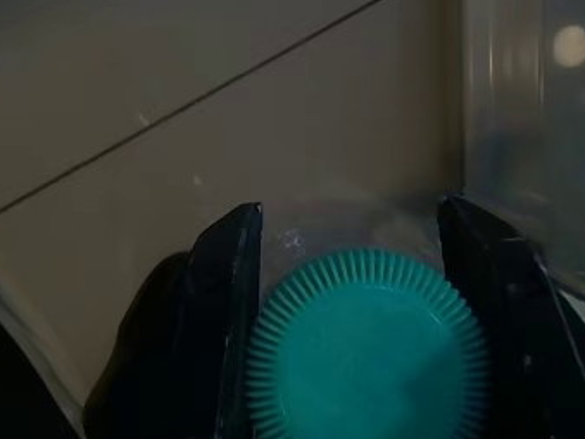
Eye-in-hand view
Input: Work out how far the surface at (459, 394) is from the camera's viewpoint.
Output: 0.082 m
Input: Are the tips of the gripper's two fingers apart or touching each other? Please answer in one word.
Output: Apart
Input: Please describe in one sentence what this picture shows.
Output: In a dimly lit scene, a round teal cap with a ribbed edge is seen between two black gripper fingers, above a pale surface crossed by a thin dark line.
Input: Give me the range from the camera to the surface at (275, 367).
Output: 0.083 m
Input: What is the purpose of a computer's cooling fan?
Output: A cooling fan moves air through a computer to carry heat away from its components.
Input: delta depth the surface at (497, 149) vs the surface at (387, 261)?
Output: 0.602 m
Input: Who's closer to the camera, the surface at (466, 68) or the ribbed teal cap at (368, 377)?
Output: The ribbed teal cap at (368, 377)
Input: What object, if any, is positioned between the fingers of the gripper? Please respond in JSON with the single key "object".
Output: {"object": "round teal cap with a ribbed edge"}
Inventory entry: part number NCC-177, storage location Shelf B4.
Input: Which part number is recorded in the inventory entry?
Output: Part number NCC-177
